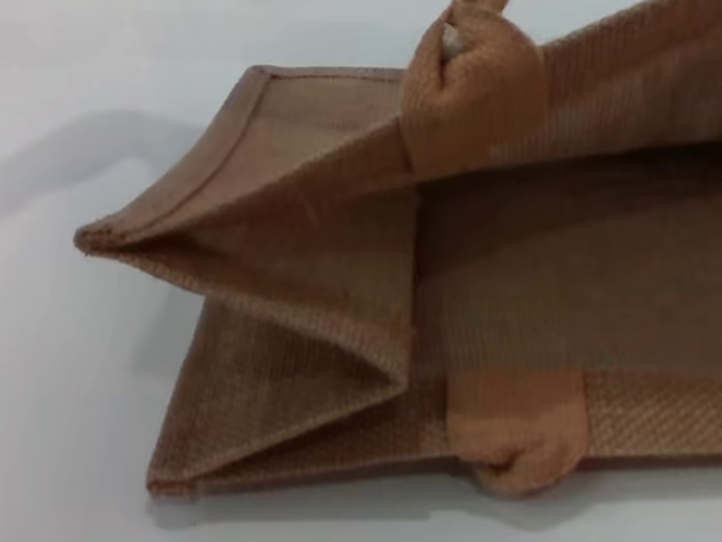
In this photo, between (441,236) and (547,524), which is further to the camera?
(441,236)

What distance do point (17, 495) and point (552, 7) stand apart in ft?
1.432

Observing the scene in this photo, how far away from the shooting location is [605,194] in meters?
0.378

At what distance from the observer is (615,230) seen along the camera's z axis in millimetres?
363

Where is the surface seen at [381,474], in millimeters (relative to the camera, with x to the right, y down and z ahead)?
(6, 61, 295)

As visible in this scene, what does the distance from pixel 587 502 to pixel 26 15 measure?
542 millimetres

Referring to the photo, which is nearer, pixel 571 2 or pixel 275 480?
pixel 275 480

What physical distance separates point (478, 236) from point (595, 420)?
0.307 feet

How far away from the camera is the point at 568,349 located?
12.47 inches

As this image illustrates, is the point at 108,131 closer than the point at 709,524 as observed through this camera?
No

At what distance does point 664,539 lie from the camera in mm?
269

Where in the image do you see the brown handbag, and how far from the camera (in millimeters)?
(506, 298), 337 millimeters

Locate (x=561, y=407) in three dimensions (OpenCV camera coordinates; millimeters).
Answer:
(60, 41, 297)

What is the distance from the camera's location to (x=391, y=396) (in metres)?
0.296

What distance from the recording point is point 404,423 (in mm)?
300

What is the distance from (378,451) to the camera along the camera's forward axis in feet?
0.958

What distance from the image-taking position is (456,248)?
1.176 ft

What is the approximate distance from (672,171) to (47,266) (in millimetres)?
254
